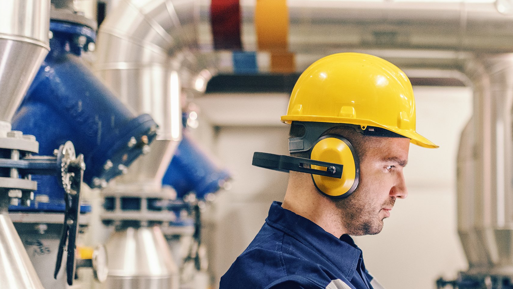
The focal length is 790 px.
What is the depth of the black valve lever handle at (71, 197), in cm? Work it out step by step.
Edge pixels: (71, 142), (68, 284)
Real size ≈ 35.4 cm
Size in pixels = √((71 - 68)² + (284 - 142)²) = 142 px
Distance from the camera = focal length × real size / size in pixels = 790 × 35.4 / 142 = 196.9 cm
